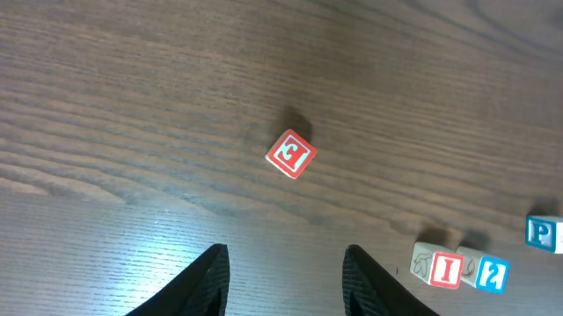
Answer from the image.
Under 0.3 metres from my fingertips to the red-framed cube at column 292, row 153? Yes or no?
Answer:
Yes
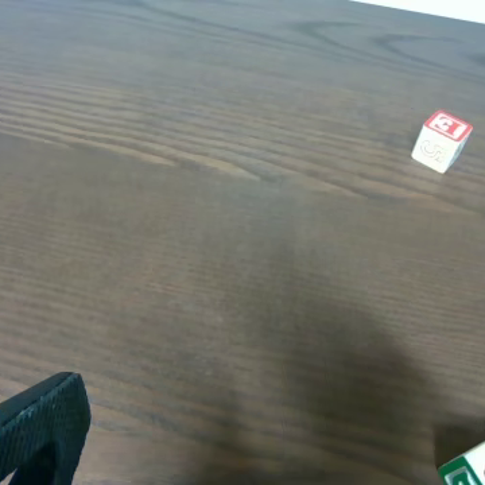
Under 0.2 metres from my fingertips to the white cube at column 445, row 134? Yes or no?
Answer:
No
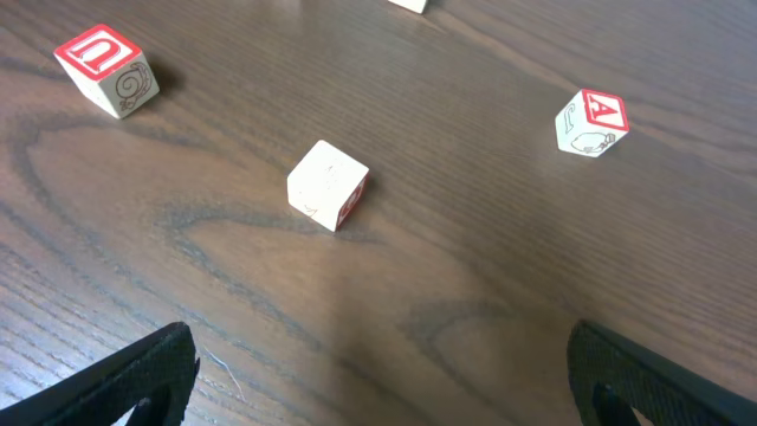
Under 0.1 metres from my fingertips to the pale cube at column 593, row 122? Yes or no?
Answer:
No
